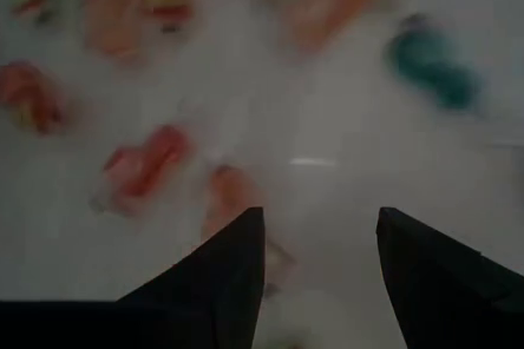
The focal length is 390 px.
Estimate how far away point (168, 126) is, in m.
0.198
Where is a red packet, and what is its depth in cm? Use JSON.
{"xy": [24, 92], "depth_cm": 21.0}
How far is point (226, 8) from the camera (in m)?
0.202
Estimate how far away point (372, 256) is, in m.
0.173
